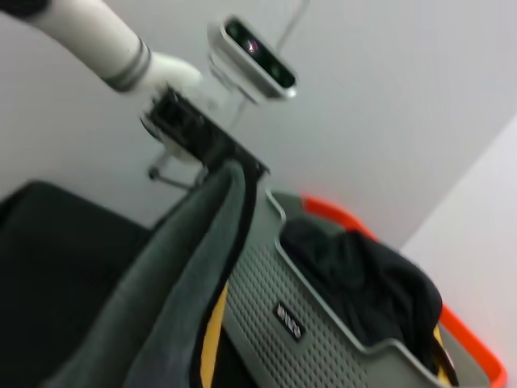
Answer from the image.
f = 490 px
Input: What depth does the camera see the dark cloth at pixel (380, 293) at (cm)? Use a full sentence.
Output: Along the camera's viewing axis, the dark cloth at pixel (380, 293) is 59.6 centimeters out.
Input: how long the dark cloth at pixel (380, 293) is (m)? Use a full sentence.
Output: Physically, the dark cloth at pixel (380, 293) is about 0.226 meters in length.
